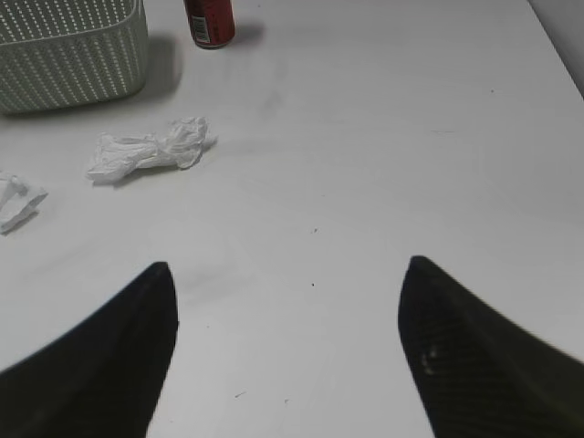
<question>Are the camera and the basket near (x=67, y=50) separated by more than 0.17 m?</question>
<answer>Yep.</answer>
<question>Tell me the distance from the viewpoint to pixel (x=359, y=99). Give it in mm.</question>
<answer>483</answer>
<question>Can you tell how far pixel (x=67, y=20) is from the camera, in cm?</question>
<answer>54.2</answer>
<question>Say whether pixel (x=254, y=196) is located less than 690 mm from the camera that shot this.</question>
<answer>Yep.</answer>
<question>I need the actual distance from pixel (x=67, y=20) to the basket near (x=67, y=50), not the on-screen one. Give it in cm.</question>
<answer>14.9</answer>
